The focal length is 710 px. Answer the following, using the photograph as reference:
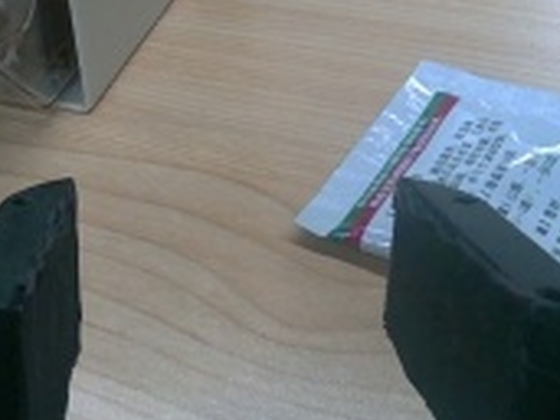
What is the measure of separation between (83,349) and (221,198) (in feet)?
0.170

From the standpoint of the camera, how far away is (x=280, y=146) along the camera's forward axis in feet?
0.633

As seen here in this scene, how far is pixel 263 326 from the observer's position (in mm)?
158

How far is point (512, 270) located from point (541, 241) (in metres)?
0.092

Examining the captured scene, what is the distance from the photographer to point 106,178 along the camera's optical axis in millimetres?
189

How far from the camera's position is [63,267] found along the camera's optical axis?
0.285 feet

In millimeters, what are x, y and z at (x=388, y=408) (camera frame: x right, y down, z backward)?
(21, 39, -146)

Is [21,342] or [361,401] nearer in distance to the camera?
[21,342]

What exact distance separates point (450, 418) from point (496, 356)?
0.014 m

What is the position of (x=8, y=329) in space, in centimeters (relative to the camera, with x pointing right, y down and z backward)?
(-2.6, 1.2, -6.6)

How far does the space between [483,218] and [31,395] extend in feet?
0.189

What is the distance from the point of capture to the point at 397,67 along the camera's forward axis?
210 mm

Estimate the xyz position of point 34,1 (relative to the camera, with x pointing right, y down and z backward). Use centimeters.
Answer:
(-6.7, -5.6, -18.4)

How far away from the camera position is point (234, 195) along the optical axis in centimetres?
18.2

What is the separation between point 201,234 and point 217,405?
0.045 m

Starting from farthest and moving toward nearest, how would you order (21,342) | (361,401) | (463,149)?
(463,149) > (361,401) > (21,342)

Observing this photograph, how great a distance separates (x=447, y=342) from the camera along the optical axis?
0.294 ft

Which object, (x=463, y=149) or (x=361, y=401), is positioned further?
(x=463, y=149)

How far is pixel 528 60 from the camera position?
20.8 cm

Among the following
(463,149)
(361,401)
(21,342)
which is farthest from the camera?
(463,149)

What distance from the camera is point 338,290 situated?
0.535 feet
